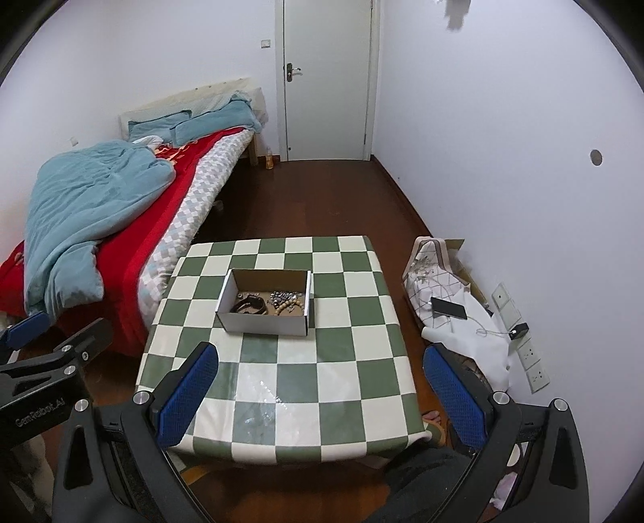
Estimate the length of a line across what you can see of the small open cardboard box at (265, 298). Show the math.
True size: about 14.4 cm
Edge pixels: (265, 269), (265, 335)
Size in the image = 335 - 269 = 66 px
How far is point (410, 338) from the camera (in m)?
1.001
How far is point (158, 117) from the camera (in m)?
1.703
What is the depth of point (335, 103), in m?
1.968
